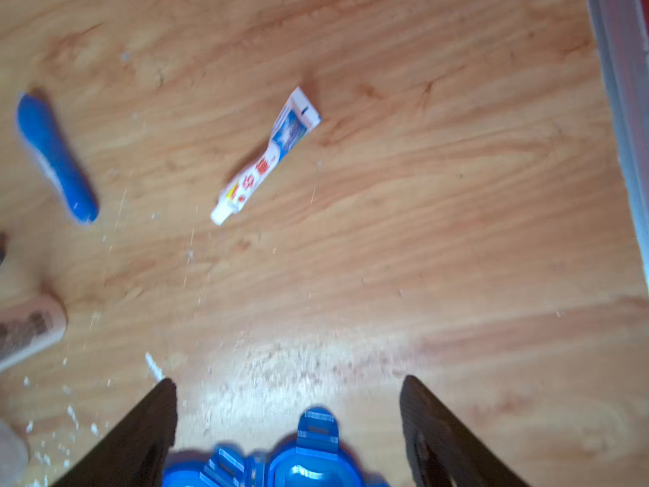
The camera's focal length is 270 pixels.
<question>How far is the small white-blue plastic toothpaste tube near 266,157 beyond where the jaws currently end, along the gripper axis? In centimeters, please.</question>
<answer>roughly 12.9 cm</answer>
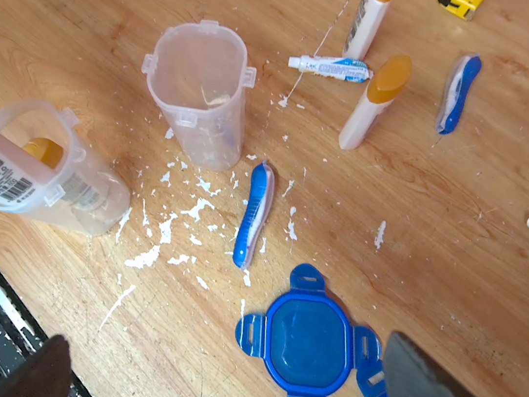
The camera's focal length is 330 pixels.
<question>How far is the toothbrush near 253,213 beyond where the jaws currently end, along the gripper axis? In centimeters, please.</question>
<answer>roughly 22.0 cm</answer>
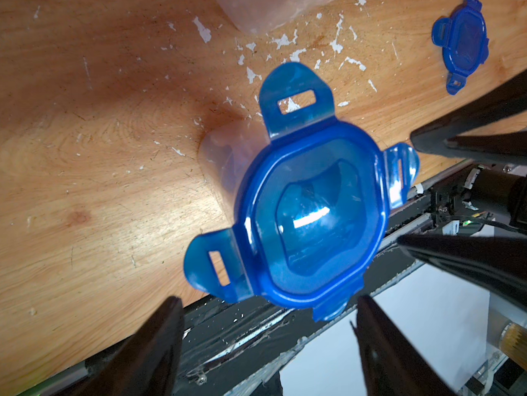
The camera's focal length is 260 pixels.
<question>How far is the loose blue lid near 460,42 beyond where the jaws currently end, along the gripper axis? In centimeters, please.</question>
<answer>roughly 32.2 cm</answer>
